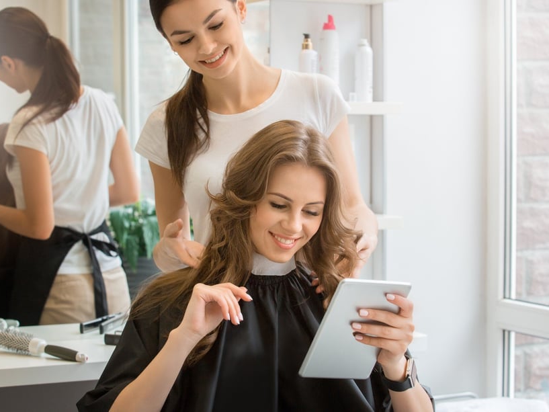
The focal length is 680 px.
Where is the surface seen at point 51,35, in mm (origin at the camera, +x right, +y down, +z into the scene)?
(-669, -512, 2038)

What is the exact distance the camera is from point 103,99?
2.13 metres

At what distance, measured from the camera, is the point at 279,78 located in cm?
180

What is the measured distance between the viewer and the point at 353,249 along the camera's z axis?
161 centimetres

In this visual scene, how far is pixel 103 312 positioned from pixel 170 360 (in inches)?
35.4

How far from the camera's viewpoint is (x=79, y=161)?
2108 mm

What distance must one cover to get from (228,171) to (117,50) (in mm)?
797

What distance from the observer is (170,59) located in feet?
7.14

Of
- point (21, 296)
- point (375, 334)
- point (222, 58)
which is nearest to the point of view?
point (375, 334)

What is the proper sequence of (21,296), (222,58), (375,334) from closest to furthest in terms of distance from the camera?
(375,334)
(222,58)
(21,296)

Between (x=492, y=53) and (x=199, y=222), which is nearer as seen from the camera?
(x=199, y=222)

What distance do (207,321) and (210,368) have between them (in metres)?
0.19

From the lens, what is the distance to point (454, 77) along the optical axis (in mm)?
2397

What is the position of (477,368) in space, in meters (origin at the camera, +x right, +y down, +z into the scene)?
(0.74, 0.59, 2.50)

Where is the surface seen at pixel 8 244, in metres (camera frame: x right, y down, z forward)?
(-0.80, 0.12, 2.04)

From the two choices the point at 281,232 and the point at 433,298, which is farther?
the point at 433,298

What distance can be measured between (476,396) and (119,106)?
1.60 metres

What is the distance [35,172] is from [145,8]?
623 millimetres

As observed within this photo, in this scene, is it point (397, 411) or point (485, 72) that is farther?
point (485, 72)

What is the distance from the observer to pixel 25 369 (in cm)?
182

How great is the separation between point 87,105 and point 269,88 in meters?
0.66

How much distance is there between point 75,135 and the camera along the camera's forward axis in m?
2.11

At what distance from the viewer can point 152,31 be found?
2171 millimetres
